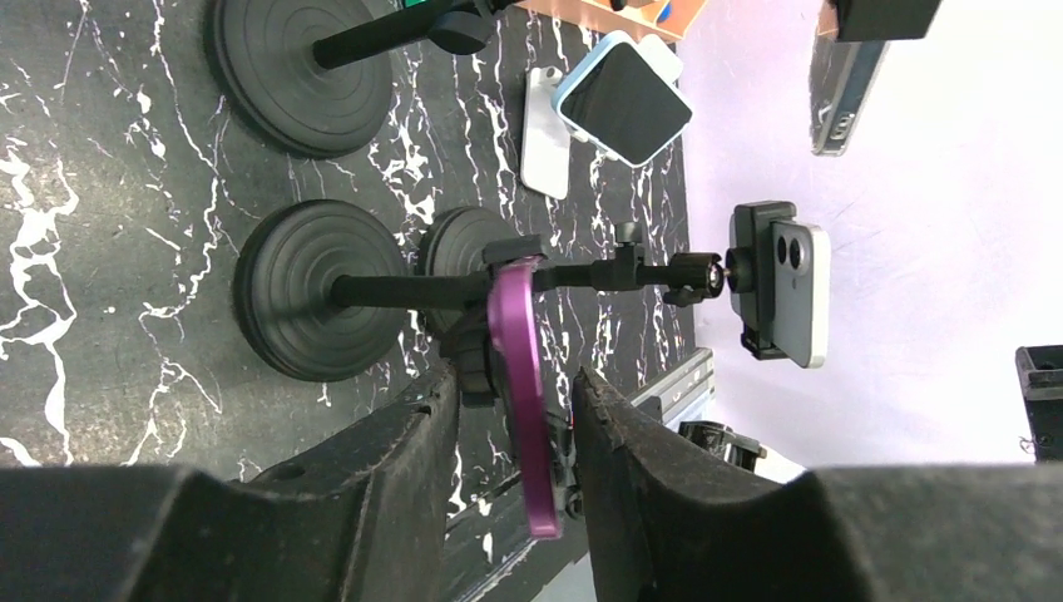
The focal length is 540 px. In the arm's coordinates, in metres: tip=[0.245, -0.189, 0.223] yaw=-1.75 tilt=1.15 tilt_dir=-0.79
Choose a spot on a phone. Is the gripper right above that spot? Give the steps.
Phone: pixel (513, 337)
Going straight down, the gripper lands at: (191, 331)
Gap right in the image ≈ -0.019 m (measured in the arm's xy plane; from this camera angle, the point appears right of the landing spot)
Gap up in the image ≈ 0.011 m
Image right, in the arm's axes = (cos(yaw), sin(yaw)) = (cos(-1.75), sin(-1.75)) = (-0.178, -0.984)
Image up, in the arm's axes = (-sin(yaw), cos(yaw)) = (0.984, -0.178)
Move = gap right × image right + gap up × image up = -0.019 × (-0.178, -0.984) + 0.011 × (0.984, -0.178) = (0.014, 0.017) m
Goal = tip + move = (0.245, -0.189) + (0.014, 0.017) = (0.259, -0.172) m
Distance to move = √(0.014² + 0.017²) = 0.022 m
Lined up (within 0.02 m)? 0.022 ≥ 0.02, so no
